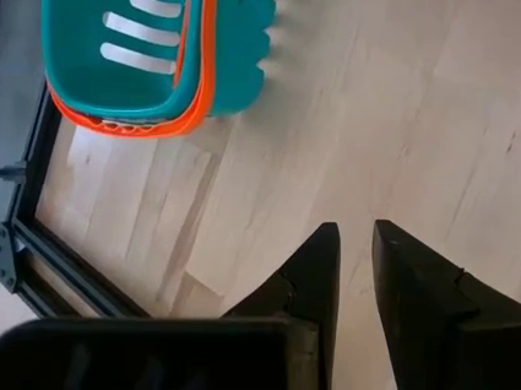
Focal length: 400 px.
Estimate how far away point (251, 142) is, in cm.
32.3
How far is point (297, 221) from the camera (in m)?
0.300
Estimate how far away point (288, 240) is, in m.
0.302
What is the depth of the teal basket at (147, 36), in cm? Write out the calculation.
True size: about 16.3 cm
Endpoints: (43, 36), (267, 36)
Size in pixels = 267 - 43 = 224 px
Distance = focal length * true size / size in pixels = 400 * 16.3 / 224 = 29.1 cm
